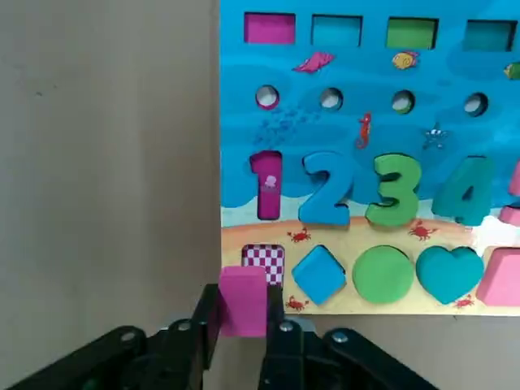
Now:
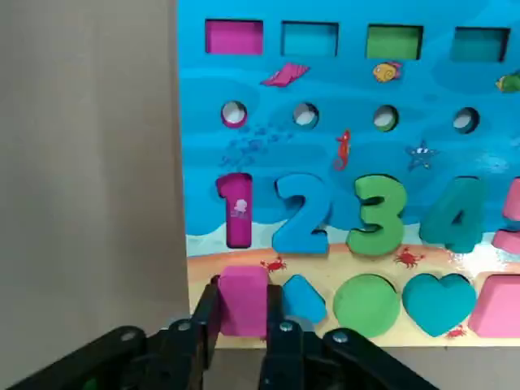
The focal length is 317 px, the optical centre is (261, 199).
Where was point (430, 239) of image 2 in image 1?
[441, 213]
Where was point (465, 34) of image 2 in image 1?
[477, 26]
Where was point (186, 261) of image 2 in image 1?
[220, 231]
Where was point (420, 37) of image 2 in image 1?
[435, 29]
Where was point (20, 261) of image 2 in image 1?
[71, 229]
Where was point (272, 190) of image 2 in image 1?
[300, 166]
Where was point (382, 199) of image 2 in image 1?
[399, 175]
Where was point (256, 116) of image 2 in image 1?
[287, 99]
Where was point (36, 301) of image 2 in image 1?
[84, 266]
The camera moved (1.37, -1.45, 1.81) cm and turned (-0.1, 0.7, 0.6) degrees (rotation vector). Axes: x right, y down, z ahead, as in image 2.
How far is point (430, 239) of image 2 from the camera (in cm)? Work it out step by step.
In image 1: (441, 213)
Lens distortion: small
Without the rotation = (441, 213) rotated by (0.1, -0.7, -0.6) degrees = (436, 210)
Disparity in y = 210 - 239 = -29 px
Pixels from centre = 210 - 199 = 11 px
Depth = (focal length × move down - pixels from centre × move ahead) / disparity = (317 × (-1.45) - 11 × 1.81) / (-29) = (-459.65 - 19.91) / (-29) = -479.56 / (-29) = 16.5 cm
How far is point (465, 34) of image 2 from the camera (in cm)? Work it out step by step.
In image 1: (477, 26)
Lens distortion: small
Without the rotation = (477, 26) rotated by (0.1, -0.7, -0.6) degrees = (470, 24)
Disparity in y = 24 - 34 = -10 px
Pixels from centre = 24 - 199 = -175 px
Depth = (focal length × move down - pixels from centre × move ahead) / disparity = (317 × (-1.45) - (-175) × 1.81) / (-10) = (-459.65 - (-316.75)) / (-10) = -142.9 / (-10) = 14.3 cm
